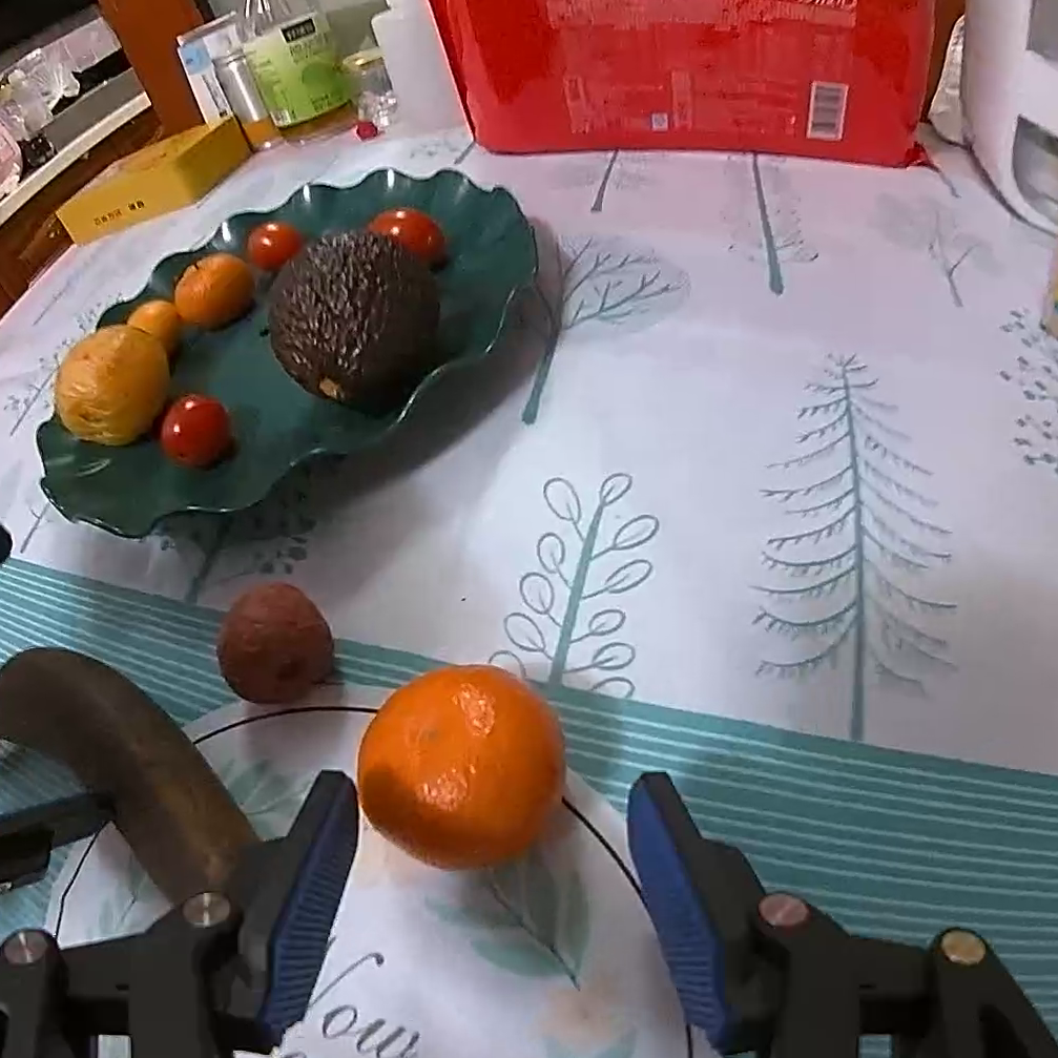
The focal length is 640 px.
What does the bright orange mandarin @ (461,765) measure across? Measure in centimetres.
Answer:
4.4 cm.
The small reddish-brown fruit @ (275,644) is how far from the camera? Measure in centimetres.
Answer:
15.7 cm.
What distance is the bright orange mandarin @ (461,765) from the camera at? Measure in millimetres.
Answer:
123 mm.
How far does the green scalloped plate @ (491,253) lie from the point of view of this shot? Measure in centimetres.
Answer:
23.3 cm.
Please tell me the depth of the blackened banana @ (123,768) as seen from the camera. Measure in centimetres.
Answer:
14.3 cm.
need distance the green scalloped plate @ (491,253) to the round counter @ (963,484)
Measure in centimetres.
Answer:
19.8 cm.
